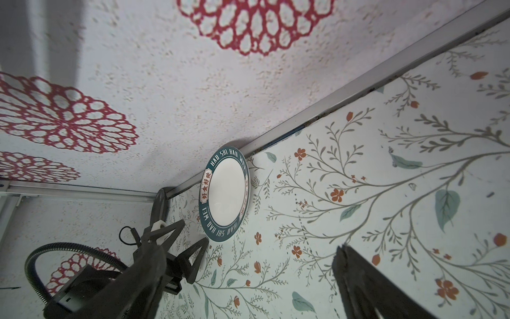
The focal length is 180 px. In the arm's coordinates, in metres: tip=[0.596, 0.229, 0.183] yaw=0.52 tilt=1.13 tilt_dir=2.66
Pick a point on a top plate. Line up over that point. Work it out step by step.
Top plate: pixel (225, 178)
Going straight down, the gripper lands at: (360, 245)
Offset right in the picture: about -0.244 m
Offset up in the picture: about 0.119 m
Picture right, in the arm's axes = (cos(yaw), sin(yaw)) = (cos(0.52), sin(0.52)) = (0.868, 0.497)
Picture up, in the arm's axes = (-sin(yaw), cos(yaw)) = (-0.497, 0.868)
Move = offset right * picture right + offset up * picture up = -0.244 * (0.868, 0.497) + 0.119 * (-0.497, 0.868) = (-0.271, -0.018) m
Goal = tip + move = (0.596, 0.229) + (-0.271, -0.018) = (0.325, 0.211) m
Length of the move = sqrt((-0.271)^2 + (-0.018)^2) = 0.272 m
Lined up before moving (within 0.02 m)? 0.272 >= 0.02, so no
